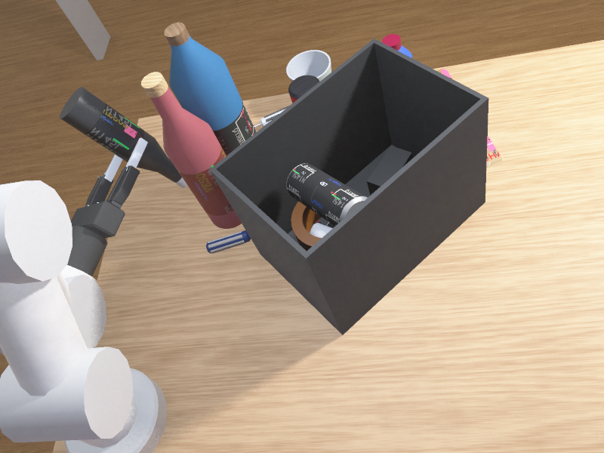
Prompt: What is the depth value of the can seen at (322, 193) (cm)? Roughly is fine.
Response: It's 73 cm away.

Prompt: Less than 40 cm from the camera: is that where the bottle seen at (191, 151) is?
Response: no

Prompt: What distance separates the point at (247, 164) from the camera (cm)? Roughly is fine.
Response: 77 cm from the camera.

